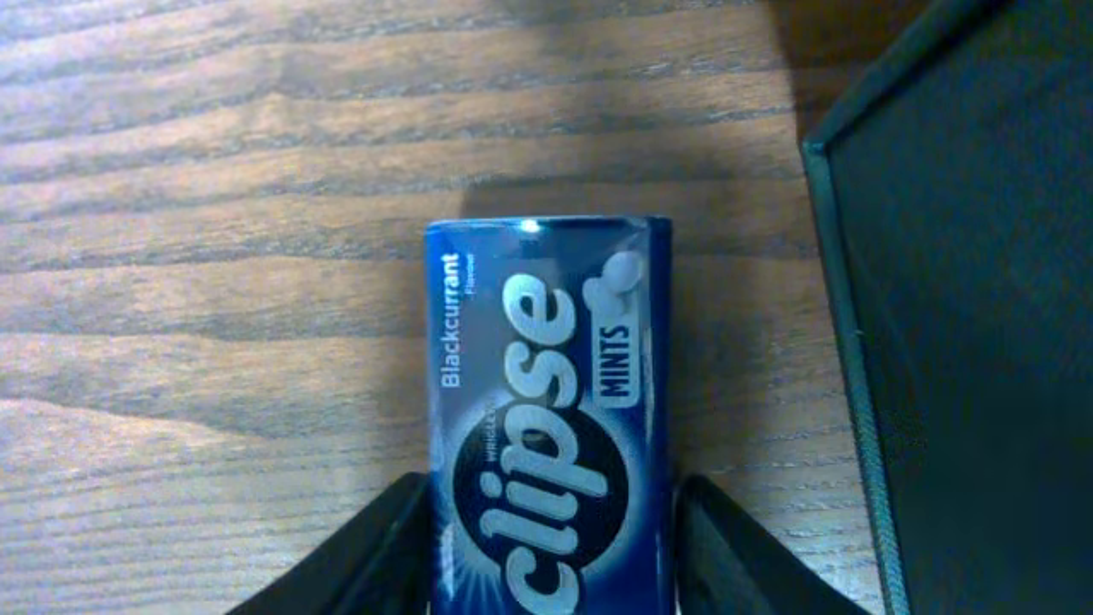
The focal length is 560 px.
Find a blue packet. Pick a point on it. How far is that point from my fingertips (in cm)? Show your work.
Where the fingertips would meet: pixel (545, 504), depth ≈ 9.5 cm
Blue packet: pixel (549, 287), depth ≈ 8.3 cm
Forward = object depth - fingertip depth = 8.3 - 9.5 = -1.2 cm
Right of the fingertips ≈ 0.1 cm
Down from the fingertips ≈ -3.7 cm
Total distance = √(forward² + right² + down²) = √((-1.2)² + 0.1² + (-3.7)²) = 3.9 cm
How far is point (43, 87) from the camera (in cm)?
12.0
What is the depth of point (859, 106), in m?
0.08
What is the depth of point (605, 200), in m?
0.11
